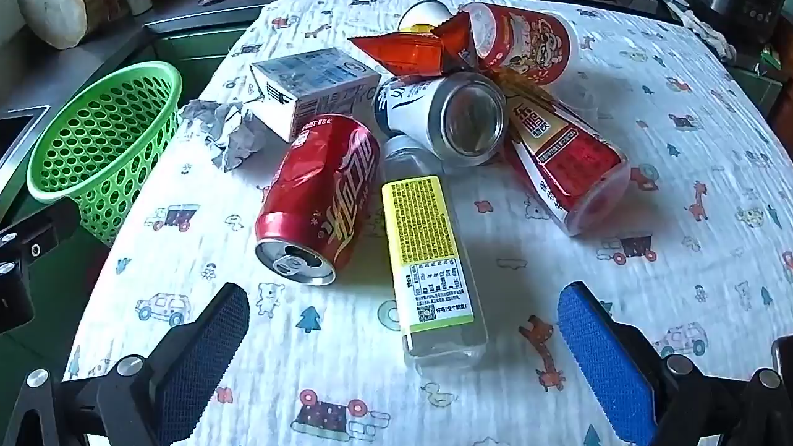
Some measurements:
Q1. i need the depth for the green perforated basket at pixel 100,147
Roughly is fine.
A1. The green perforated basket at pixel 100,147 sits about 49 centimeters away.

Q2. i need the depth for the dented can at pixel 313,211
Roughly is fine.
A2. The dented can at pixel 313,211 sits about 22 centimeters away.

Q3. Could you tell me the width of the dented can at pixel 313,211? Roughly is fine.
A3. About 7 centimeters across.

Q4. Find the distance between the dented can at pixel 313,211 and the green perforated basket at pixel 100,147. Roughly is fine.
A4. Around 53 centimeters.

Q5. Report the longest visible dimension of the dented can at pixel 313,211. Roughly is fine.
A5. Roughly 12 centimeters.

